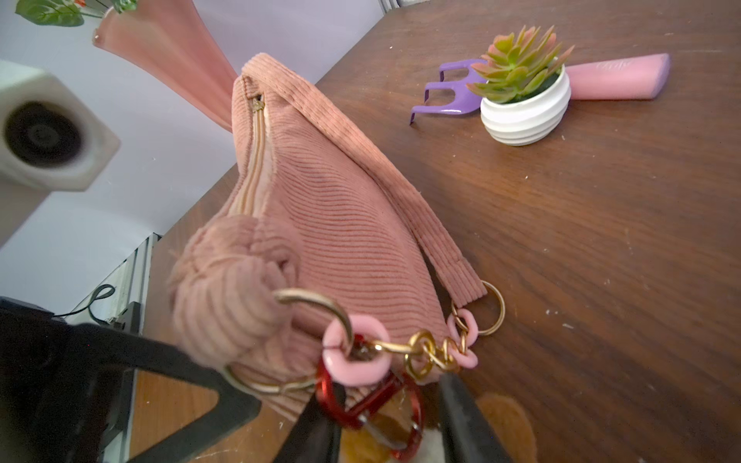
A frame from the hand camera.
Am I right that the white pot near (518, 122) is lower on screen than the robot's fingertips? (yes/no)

No

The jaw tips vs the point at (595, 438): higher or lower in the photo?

Higher

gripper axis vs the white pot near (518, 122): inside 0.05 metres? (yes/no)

No

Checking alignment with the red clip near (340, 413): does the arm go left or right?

Left

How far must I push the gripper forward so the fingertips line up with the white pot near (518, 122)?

15.7 centimetres

